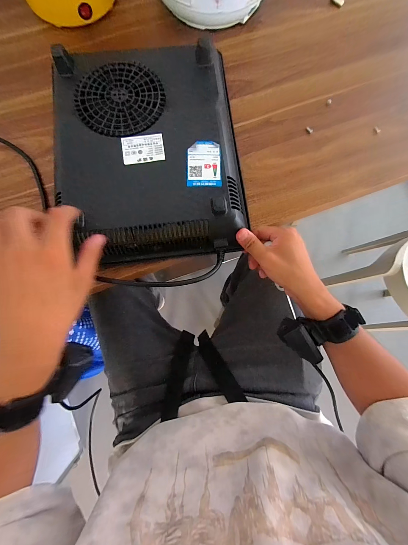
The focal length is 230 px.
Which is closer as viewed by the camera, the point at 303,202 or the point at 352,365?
the point at 352,365

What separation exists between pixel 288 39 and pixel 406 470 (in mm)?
665

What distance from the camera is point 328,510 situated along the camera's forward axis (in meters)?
0.217

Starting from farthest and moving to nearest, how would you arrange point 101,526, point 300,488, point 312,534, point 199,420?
point 199,420 → point 300,488 → point 101,526 → point 312,534

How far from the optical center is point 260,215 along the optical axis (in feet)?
1.153

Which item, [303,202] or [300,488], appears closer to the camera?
[300,488]

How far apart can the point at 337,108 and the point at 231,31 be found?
240 millimetres

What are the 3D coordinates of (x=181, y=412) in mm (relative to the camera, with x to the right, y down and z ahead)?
(-38, 234, 389)

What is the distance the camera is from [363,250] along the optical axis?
3.258 ft

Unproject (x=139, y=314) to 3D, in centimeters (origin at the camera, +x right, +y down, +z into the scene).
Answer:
(-13.9, 9.0, 50.2)

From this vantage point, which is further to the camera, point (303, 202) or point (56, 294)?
point (303, 202)

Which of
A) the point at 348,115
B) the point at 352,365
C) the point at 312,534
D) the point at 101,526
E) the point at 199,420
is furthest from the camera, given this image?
the point at 348,115

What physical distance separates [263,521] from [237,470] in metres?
0.073

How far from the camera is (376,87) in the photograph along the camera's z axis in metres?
0.409

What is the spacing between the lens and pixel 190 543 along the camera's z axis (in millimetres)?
206

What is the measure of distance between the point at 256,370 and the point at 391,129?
0.471 m

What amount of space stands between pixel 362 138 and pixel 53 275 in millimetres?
492

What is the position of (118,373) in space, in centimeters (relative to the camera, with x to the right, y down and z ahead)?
(-17.2, 20.3, 46.6)

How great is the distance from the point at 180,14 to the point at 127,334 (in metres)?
0.584

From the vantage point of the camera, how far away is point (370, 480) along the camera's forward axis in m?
0.260

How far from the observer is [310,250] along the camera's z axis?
1.144 m

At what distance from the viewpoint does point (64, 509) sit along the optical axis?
0.261 meters

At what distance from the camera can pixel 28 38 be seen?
0.410 m
